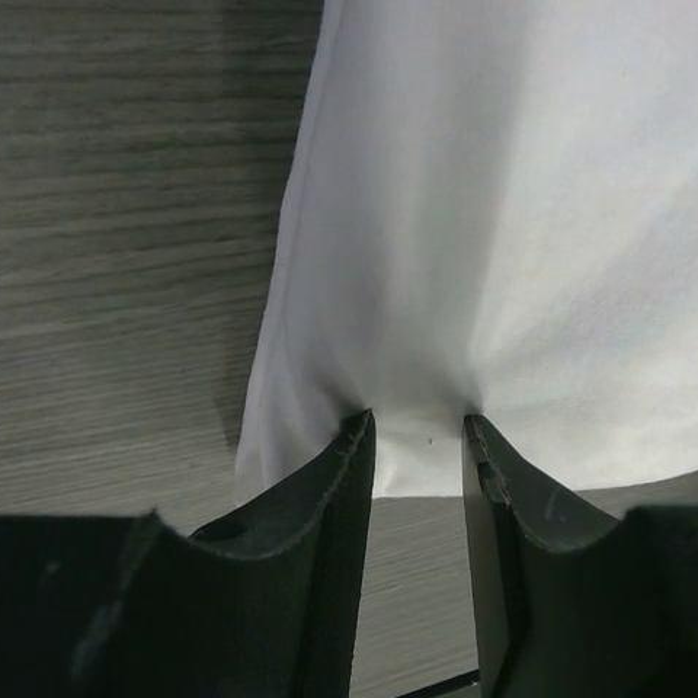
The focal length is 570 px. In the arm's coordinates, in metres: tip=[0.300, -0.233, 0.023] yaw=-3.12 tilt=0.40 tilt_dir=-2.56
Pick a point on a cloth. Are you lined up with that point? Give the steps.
Cloth: at (595, 224)
Spot straight below the gripper: (416, 413)
Error right in the image ≈ 0.044 m
Error up in the image ≈ 0.047 m
Image right, in the arm's axes = (cos(yaw), sin(yaw)) = (cos(-3.12), sin(-3.12)) = (-1.000, -0.022)
Image up, in the arm's axes = (-sin(yaw), cos(yaw)) = (0.022, -1.000)
Move = error right × image right + error up × image up = 0.044 × (-1.000, -0.022) + 0.047 × (0.022, -1.000) = (-0.043, -0.048) m
Goal = tip + move = (0.300, -0.233) + (-0.043, -0.048) = (0.257, -0.281) m
Length of the move = √((-0.043)² + (-0.048)²) = 0.064 m
Lined up (within 0.02 m)? 0.064 ≥ 0.02, so no
